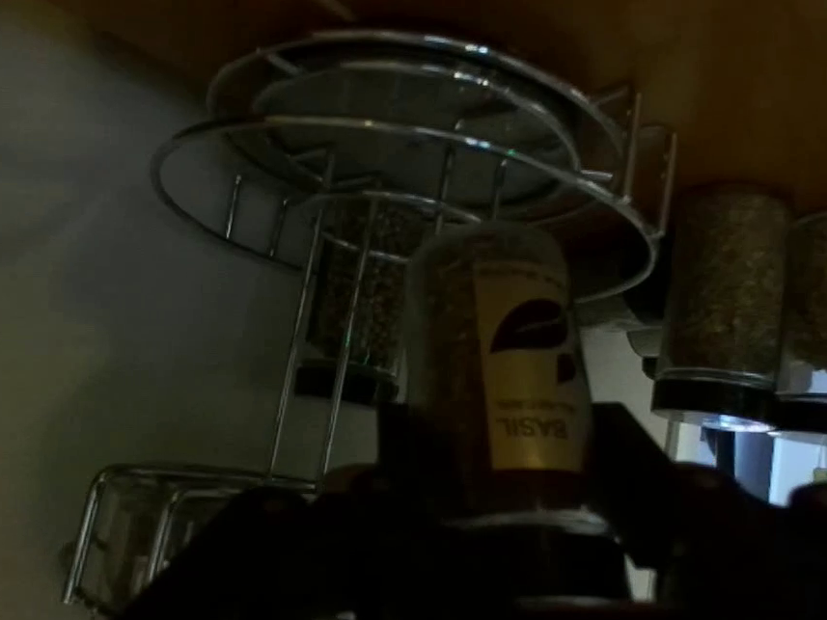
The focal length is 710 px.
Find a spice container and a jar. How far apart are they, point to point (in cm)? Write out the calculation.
Spice container: pixel (717, 364), depth ≈ 25.8 cm
Jar: pixel (499, 396), depth ≈ 14.6 cm
Offset across the image ≈ 9.9 cm
Depth offset = 25.8 - 14.6 = 11.2 cm
Total distance = √(offset across the image² + depth offset²) = √(9.9² + 11.2²) = 14.9 cm
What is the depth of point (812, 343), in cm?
26.4
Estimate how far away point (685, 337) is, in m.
0.27
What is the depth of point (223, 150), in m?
0.30
